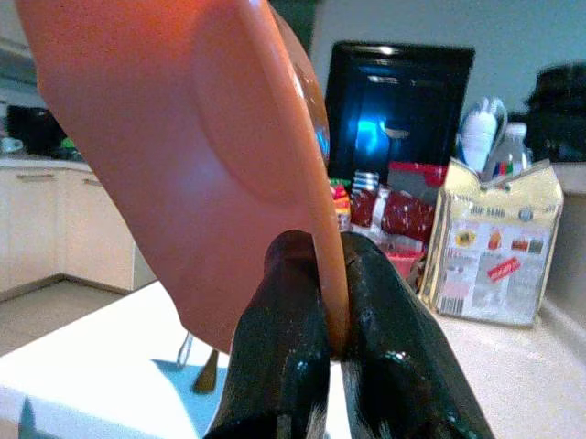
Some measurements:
the plate @ (201,147) camera depth: 0.170 m
nearer the camera, the point at (289,269) or the point at (63,349): the point at (289,269)
camera depth of the point at (154,257): 0.197 m
Euclidean distance the plate @ (201,147) to the point at (154,257): 0.068 m
